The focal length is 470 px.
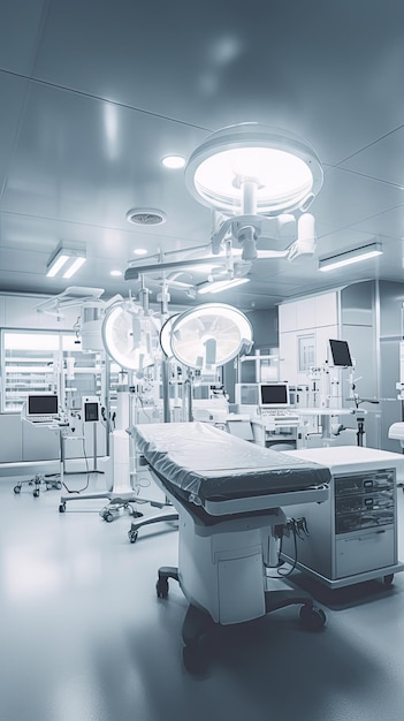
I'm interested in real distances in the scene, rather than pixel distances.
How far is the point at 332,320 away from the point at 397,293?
1.09 m

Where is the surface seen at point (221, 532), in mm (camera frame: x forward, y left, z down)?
(2049, -85, 746)

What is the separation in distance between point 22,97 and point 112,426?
11.5 feet

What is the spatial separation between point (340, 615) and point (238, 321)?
1.70 m

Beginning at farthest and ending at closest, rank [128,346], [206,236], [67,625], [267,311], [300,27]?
[267,311], [206,236], [128,346], [67,625], [300,27]

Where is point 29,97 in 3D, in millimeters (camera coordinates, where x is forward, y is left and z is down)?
(2244, 820, -1249)

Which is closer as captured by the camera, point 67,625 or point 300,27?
point 300,27

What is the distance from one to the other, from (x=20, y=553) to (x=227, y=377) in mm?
6243

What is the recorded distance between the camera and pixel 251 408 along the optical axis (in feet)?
20.7

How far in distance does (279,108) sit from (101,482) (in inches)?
198

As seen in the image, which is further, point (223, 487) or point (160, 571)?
point (160, 571)

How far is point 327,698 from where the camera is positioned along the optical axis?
6.21 ft

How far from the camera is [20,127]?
8.27ft

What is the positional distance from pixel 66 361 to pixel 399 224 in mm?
4258

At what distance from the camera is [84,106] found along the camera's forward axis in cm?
232

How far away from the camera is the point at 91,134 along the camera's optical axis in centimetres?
258

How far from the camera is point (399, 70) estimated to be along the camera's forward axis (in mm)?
2086

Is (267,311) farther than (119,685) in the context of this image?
Yes

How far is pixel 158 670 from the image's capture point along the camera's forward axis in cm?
210

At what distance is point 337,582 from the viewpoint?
264 centimetres

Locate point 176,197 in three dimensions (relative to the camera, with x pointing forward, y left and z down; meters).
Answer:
(3.49, 0.19, -1.20)

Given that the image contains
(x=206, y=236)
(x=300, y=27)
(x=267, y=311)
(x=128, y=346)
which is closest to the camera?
(x=300, y=27)

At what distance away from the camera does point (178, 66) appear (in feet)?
6.64
